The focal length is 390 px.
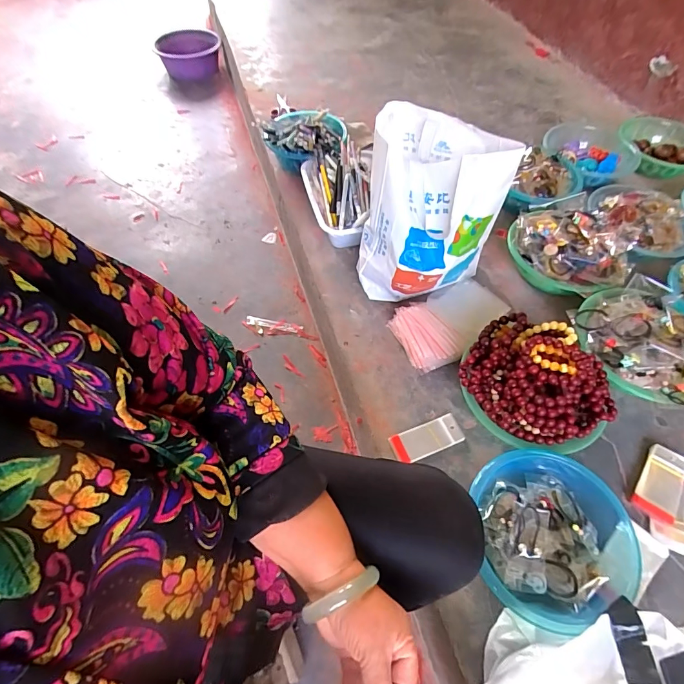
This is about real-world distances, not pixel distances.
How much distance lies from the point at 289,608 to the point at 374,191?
2.055 ft

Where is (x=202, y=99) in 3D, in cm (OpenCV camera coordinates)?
(-65.0, -113.6, 184.1)

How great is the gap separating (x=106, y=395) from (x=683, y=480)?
2.673 feet

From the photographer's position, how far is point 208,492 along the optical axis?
0.892 ft

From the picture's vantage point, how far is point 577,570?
555 millimetres

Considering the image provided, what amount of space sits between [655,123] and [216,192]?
54.09 inches

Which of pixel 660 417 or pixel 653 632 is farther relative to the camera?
pixel 660 417

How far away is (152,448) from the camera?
25.2 centimetres

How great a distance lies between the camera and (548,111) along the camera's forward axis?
1274 millimetres

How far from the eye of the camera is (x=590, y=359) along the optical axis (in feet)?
2.094

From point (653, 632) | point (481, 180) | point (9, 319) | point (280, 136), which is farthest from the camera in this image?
point (280, 136)

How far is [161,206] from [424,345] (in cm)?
108.2

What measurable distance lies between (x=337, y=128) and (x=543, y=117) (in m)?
0.692

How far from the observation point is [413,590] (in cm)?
39.5

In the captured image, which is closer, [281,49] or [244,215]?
[244,215]

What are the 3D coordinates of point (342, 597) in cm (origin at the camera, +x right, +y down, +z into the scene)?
(0.1, 21.6, 33.2)

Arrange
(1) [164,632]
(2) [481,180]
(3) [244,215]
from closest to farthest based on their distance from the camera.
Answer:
(1) [164,632]
(2) [481,180]
(3) [244,215]

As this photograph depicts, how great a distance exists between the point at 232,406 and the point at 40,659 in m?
0.206

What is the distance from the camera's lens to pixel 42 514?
183mm

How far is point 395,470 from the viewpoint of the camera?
17.64 inches

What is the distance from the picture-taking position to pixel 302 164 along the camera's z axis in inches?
41.64

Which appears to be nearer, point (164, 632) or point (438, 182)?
point (164, 632)

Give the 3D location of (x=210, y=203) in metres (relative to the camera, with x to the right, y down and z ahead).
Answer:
(-0.458, -0.481, 1.367)
